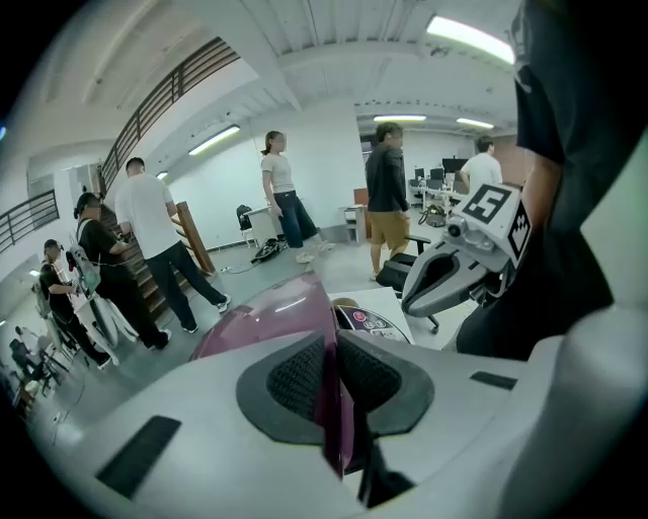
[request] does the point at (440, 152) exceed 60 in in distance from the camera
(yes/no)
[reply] yes
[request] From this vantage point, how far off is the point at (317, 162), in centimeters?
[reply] In this image, the depth of the point at (317, 162) is roughly 255.6 cm.
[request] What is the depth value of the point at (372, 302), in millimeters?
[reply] The depth of the point at (372, 302) is 547 mm.
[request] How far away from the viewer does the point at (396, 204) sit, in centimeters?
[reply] Looking through the camera, the point at (396, 204) is about 120.1 cm away.
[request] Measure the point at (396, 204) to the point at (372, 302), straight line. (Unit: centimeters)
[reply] The real-world distance between the point at (396, 204) and the point at (372, 302) is approximately 99.8 cm.
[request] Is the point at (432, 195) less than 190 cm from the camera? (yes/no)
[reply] no
